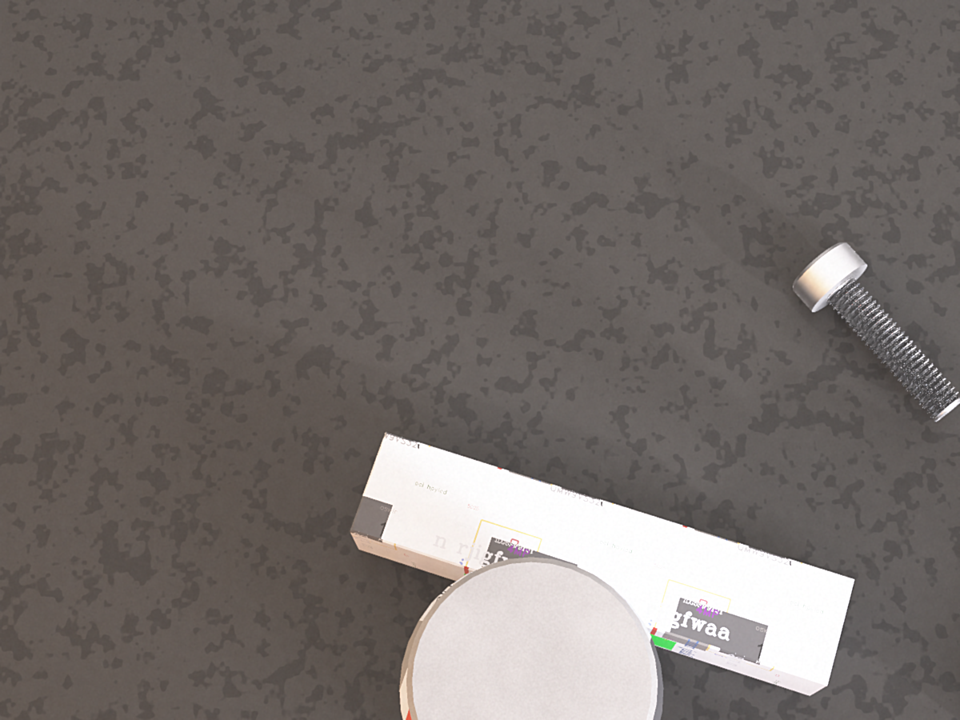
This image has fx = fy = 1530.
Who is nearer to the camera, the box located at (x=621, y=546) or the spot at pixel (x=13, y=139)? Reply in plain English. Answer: Between the box located at (x=621, y=546) and the spot at pixel (x=13, y=139), the one more in the foreground is the box located at (x=621, y=546).
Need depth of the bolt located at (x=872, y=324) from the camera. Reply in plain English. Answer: The distance between the lens and the bolt located at (x=872, y=324) is 26 inches.
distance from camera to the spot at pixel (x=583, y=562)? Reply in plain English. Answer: The camera is separated from the spot at pixel (x=583, y=562) by 24 inches.
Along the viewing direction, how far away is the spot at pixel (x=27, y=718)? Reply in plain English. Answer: In camera coordinates, the spot at pixel (x=27, y=718) has a depth of 25 inches.
